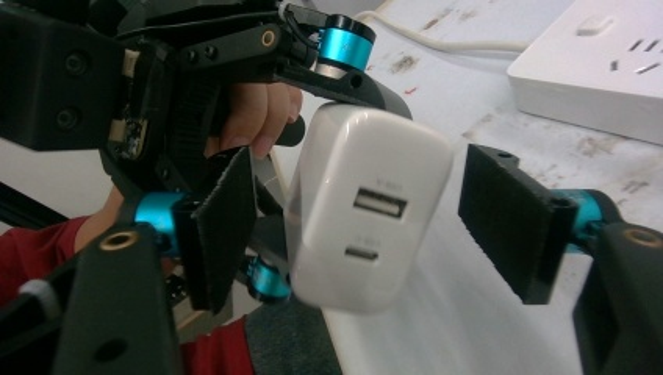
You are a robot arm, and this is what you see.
From the viewpoint of this photo, the point at column 133, row 116 is 13.6 cm away.
The charger near column 368, row 211 lies at roughly 8.5 cm from the camera.
In camera coordinates, the point at column 457, row 275 has a depth of 17.5 cm.
Between the point at column 82, row 89 and the point at column 457, row 163, the one closer to the camera is the point at column 82, row 89.
